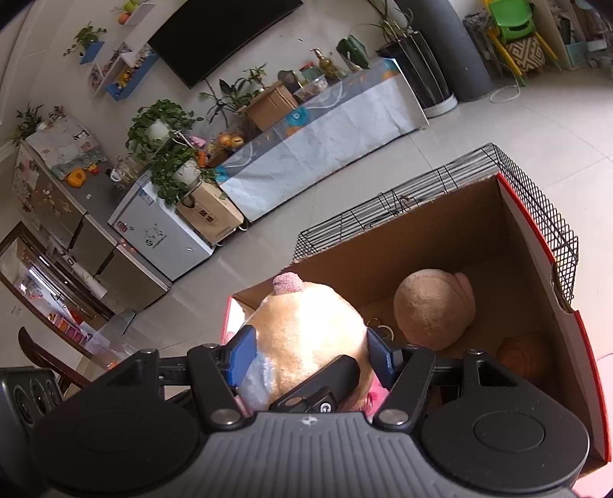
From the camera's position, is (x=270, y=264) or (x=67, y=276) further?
(x=67, y=276)

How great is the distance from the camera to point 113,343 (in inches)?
92.81

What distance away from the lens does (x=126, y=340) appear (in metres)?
2.08

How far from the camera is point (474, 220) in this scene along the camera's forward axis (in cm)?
23.2

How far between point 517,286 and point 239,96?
1.78 m

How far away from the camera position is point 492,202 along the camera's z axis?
0.21 meters

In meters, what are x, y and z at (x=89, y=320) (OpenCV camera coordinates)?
(-3.378, 0.843, 3.405)

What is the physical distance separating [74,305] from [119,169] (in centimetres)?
305.7

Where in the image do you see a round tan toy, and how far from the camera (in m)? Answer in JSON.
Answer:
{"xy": [435, 310], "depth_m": 0.226}

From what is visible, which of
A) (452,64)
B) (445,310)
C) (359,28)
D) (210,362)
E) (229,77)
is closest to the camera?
(210,362)

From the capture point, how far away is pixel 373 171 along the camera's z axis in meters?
1.26

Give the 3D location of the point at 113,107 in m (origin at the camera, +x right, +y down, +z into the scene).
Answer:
(-1.462, -1.190, 1.526)

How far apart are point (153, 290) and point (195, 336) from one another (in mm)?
1039

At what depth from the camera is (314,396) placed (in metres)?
0.10

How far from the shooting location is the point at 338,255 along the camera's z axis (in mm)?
279

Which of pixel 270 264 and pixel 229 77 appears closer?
pixel 270 264

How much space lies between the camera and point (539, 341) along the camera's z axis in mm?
163

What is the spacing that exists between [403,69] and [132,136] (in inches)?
62.87
